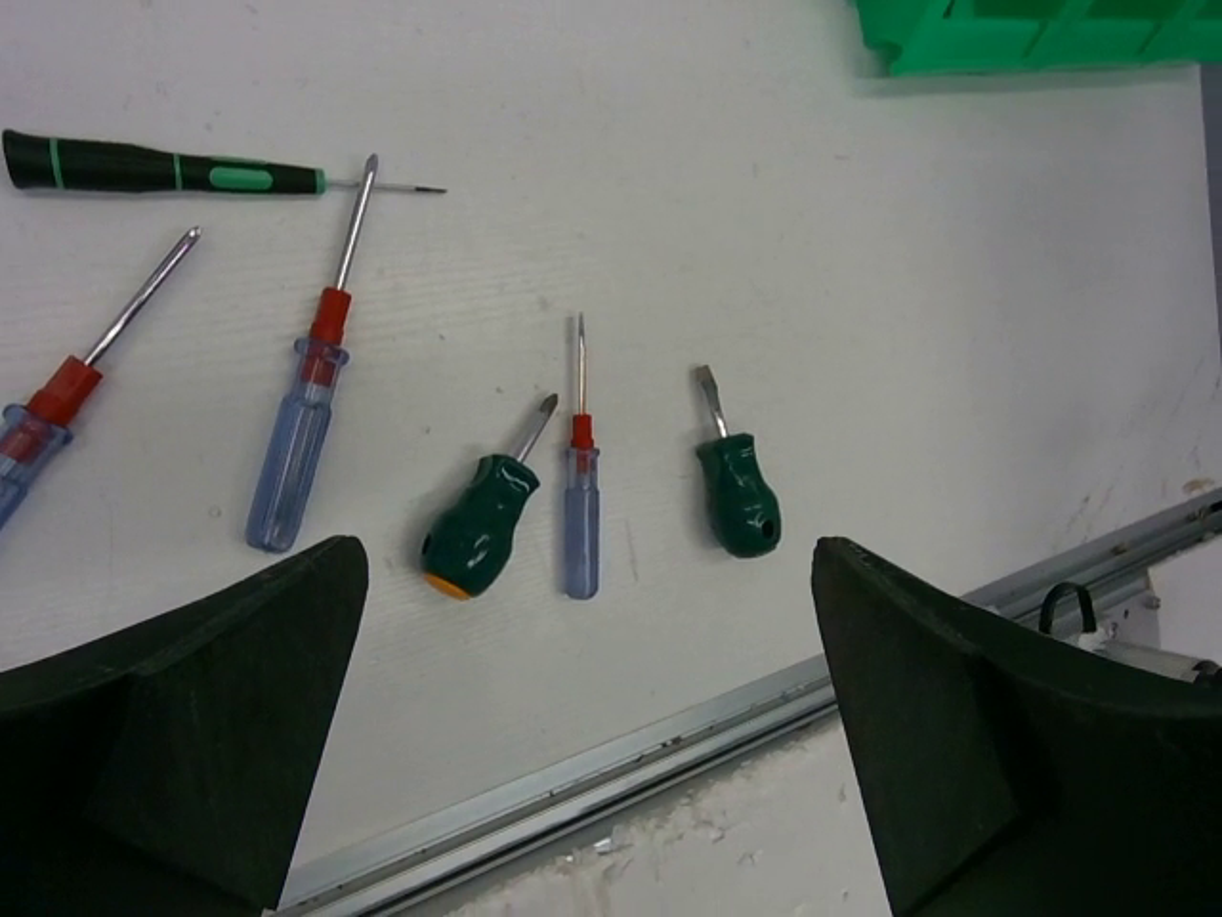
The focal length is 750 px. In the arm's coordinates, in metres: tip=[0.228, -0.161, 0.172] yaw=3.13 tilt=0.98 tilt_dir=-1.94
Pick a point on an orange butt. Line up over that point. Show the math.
Orange butt: pixel (449, 587)
Going straight down, the gripper lands at: (405, 512)
Error right in the image ≈ 0.012 m
Error up in the image ≈ -0.029 m
Image right, in the arm's axes = (cos(yaw), sin(yaw)) = (cos(3.13), sin(3.13)) = (-1.000, 0.012)
Image up, in the arm's axes = (-sin(yaw), cos(yaw)) = (-0.012, -1.000)
Move = error right · image right + error up · image up = 0.012 · (-1.000, 0.012) + (-0.029) · (-0.012, -1.000) = (-0.012, 0.029) m
Target = tip + move = (0.228, -0.161) + (-0.012, 0.029) = (0.216, -0.132) m
Distance to move = √((-0.012)² + 0.029²) = 0.031 m
Lined up to begin with (within 0.02 m)? 0.031 ≥ 0.02, so no
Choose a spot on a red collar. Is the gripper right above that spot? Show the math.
Red collar: pixel (331, 318)
Going straight down, the gripper lands at: (405, 512)
Error right in the image ≈ -0.030 m
Error up in the image ≈ 0.074 m
Image right, in the arm's axes = (cos(yaw), sin(yaw)) = (cos(3.13), sin(3.13)) = (-1.000, 0.012)
Image up, in the arm's axes = (-sin(yaw), cos(yaw)) = (-0.012, -1.000)
Move = error right · image right + error up · image up = -0.030 · (-1.000, 0.012) + 0.074 · (-0.012, -1.000) = (0.029, -0.074) m
Target = tip + move = (0.228, -0.161) + (0.029, -0.074) = (0.257, -0.235) m
Distance to move = √(0.029² + (-0.074)²) = 0.079 m
Lined up (within 0.02 m)? 0.079 ≥ 0.02, so no
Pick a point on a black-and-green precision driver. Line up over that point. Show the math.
Black-and-green precision driver: pixel (134, 169)
Going straight down, the gripper lands at: (405, 512)
Error right in the image ≈ -0.093 m
Error up in the image ≈ 0.120 m
Image right, in the arm's axes = (cos(yaw), sin(yaw)) = (cos(3.13), sin(3.13)) = (-1.000, 0.012)
Image up, in the arm's axes = (-sin(yaw), cos(yaw)) = (-0.012, -1.000)
Move = error right · image right + error up · image up = -0.093 · (-1.000, 0.012) + 0.120 · (-0.012, -1.000) = (0.092, -0.121) m
Target = tip + move = (0.228, -0.161) + (0.092, -0.121) = (0.320, -0.282) m
Distance to move = √(0.092² + (-0.121)²) = 0.152 m
Lined up to begin with (within 0.02 m)? 0.152 ≥ 0.02, so no
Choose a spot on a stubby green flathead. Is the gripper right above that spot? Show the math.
Stubby green flathead: pixel (737, 493)
Going straight down, the gripper lands at: (405, 512)
Error right in the image ≈ 0.151 m
Error up in the image ≈ 0.005 m
Image right, in the arm's axes = (cos(yaw), sin(yaw)) = (cos(3.13), sin(3.13)) = (-1.000, 0.012)
Image up, in the arm's axes = (-sin(yaw), cos(yaw)) = (-0.012, -1.000)
Move = error right · image right + error up · image up = 0.151 · (-1.000, 0.012) + 0.005 · (-0.012, -1.000) = (-0.151, -0.003) m
Target = tip + move = (0.228, -0.161) + (-0.151, -0.003) = (0.077, -0.164) m
Distance to move = √((-0.151)² + (-0.003)²) = 0.151 m
Lined up (within 0.02 m)? 0.151 ≥ 0.02, so no
